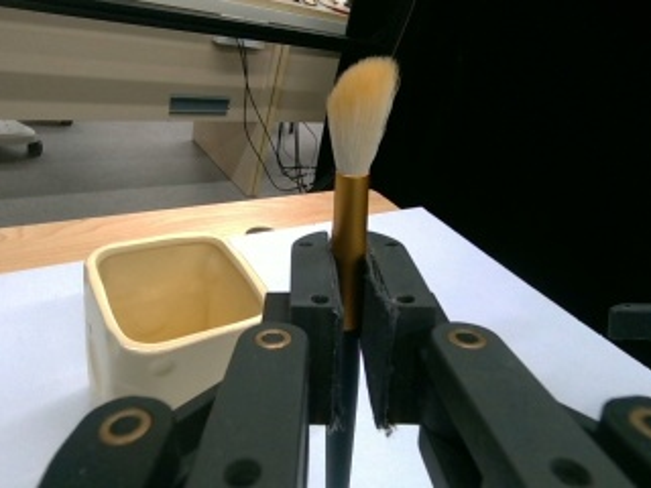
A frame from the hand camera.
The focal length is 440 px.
Need to know the nearer one: the spot at x=588, y=383 or the single makeup brush at x=350, y=218. Answer in a sentence. -> Of the spot at x=588, y=383 and the single makeup brush at x=350, y=218, the shallower in depth is the single makeup brush at x=350, y=218.
What's the camera's distance to the spot at x=340, y=100, in cm? Answer in a sentence. -> The depth of the spot at x=340, y=100 is 8.5 centimeters.
dist the single makeup brush at x=350, y=218 to the spot at x=361, y=147, in cm? Answer in a sentence. -> The distance separating the single makeup brush at x=350, y=218 and the spot at x=361, y=147 is roughly 1.5 centimeters.
the spot at x=361, y=147 vs the spot at x=505, y=328, which is further away
Answer in a sentence. -> Of the pair the spot at x=361, y=147 and the spot at x=505, y=328, the one farther out is the spot at x=505, y=328.
Camera-to-spot at x=613, y=312 range, in cm? Answer in a sentence. -> The spot at x=613, y=312 has a depth from the camera of 30.6 centimeters.
So how far away from us is the spot at x=237, y=177 in this picture, in cm? Answer in a sentence. -> The spot at x=237, y=177 has a depth from the camera of 177.7 centimeters.
Distance, the spot at x=613, y=312 to the spot at x=340, y=100, in cm? Answer in a sentence. -> The straight-line distance between the spot at x=613, y=312 and the spot at x=340, y=100 is 30.1 centimeters.
Tell me how far it is between the spot at x=505, y=328 and the spot at x=588, y=383. Use cm. Answer in a sentence. -> A straight line from the spot at x=505, y=328 to the spot at x=588, y=383 would be 8.2 centimeters long.
